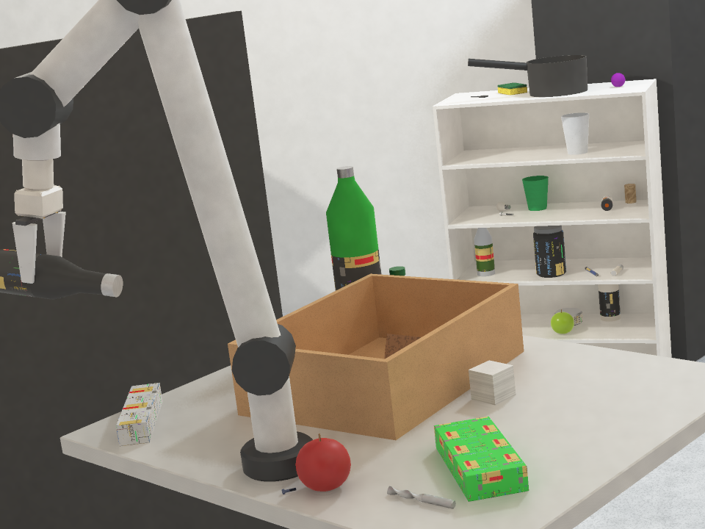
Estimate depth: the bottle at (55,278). 168 cm.
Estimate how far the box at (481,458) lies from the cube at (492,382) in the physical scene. 28 cm.
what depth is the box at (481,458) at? 162 cm.
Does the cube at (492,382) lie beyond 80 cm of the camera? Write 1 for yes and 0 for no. 1
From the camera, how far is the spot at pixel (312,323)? 211 cm.
